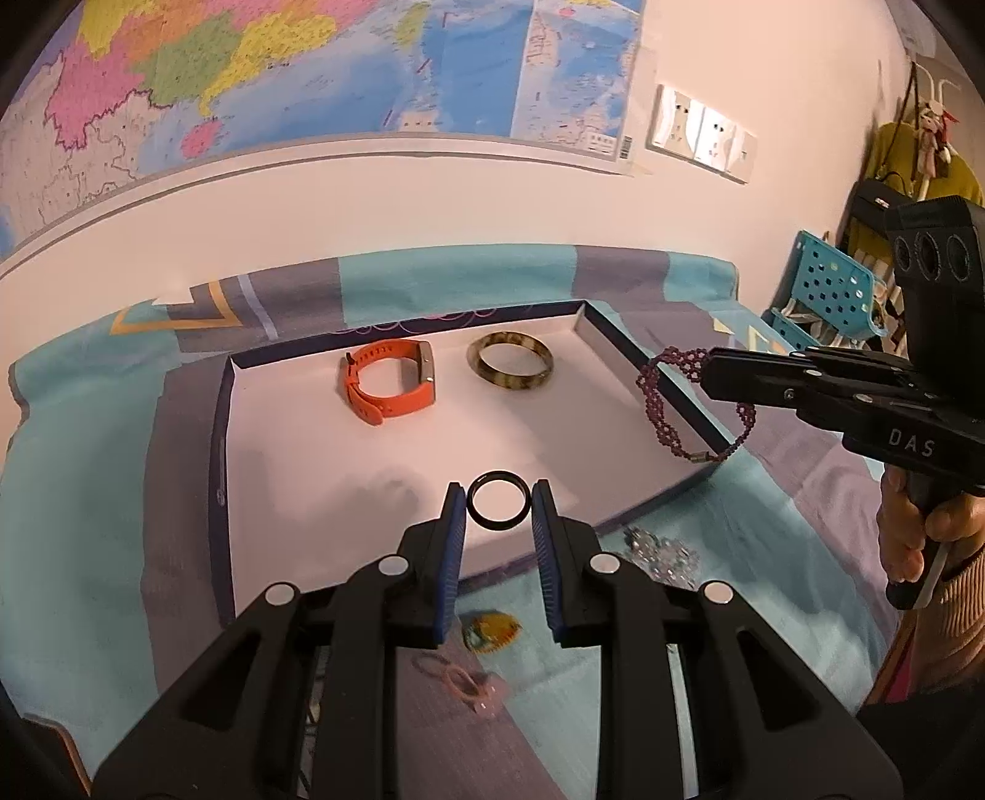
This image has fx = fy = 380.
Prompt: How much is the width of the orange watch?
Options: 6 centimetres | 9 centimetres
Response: 6 centimetres

